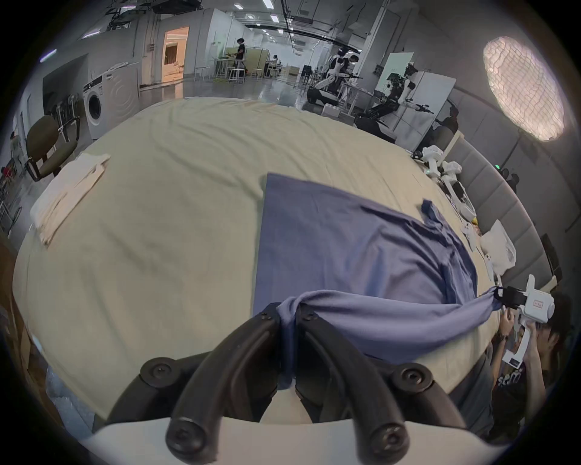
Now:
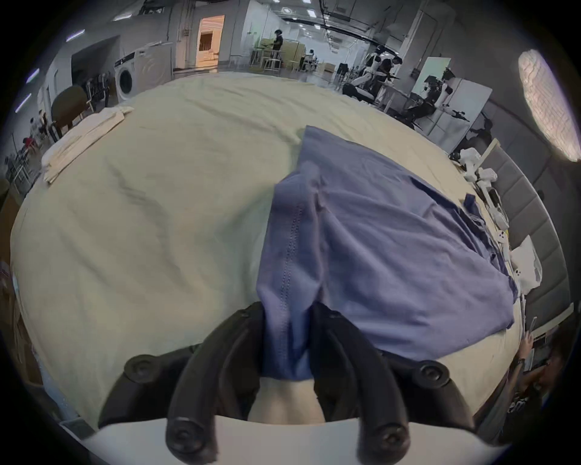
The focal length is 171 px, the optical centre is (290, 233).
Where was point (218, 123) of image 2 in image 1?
[193, 180]
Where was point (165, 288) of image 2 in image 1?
[191, 329]
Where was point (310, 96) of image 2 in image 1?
[272, 124]
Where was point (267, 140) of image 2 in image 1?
[236, 197]
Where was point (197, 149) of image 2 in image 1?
[182, 214]
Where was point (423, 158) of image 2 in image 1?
[380, 171]
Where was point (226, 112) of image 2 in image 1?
[197, 164]
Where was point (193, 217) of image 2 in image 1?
[196, 279]
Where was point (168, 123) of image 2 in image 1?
[148, 182]
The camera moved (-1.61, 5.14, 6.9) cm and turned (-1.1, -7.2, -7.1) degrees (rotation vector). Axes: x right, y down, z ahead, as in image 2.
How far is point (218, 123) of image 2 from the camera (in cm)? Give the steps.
Match in image 1: (193, 180)
Lens distortion: too large to triangulate
Depth by eye ~ 21.4 cm
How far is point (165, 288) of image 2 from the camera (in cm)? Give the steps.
Match in image 1: (191, 329)
Lens distortion: too large to triangulate
Depth by eye ~ 9.2 cm
